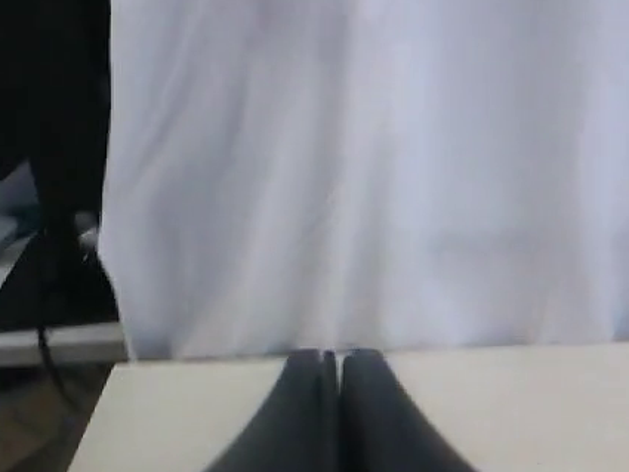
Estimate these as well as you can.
distance camera the surface at (617, 178)

I'd say 23.6 inches.

distance camera the surface at (475, 181)

I'd say 24.1 inches.

distance camera the surface at (452, 272)

I'd say 26.0 inches.

distance camera the surface at (132, 416)

I'd say 25.3 inches.

distance camera the surface at (95, 40)

I'd say 26.8 inches.

